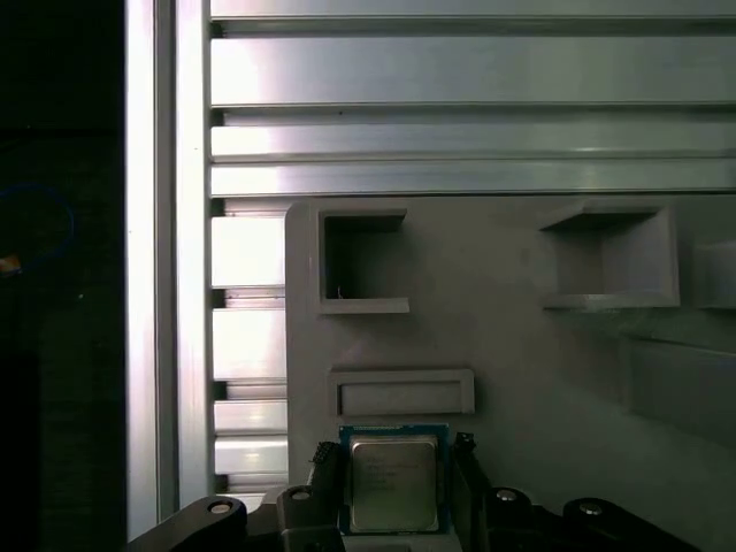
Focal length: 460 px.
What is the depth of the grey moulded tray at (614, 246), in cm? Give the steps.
Actual span ≈ 4.7 cm
Edges: (554, 255), (676, 251)
Span in pixels = √((676 − 554)² + (255 − 251)²) = 122 px
Distance = focal length × actual span / span in pixels = 460 × 4.7 / 122 = 17.7 cm
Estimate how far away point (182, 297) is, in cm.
19.9
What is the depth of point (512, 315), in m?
0.194
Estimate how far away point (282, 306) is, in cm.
20.0
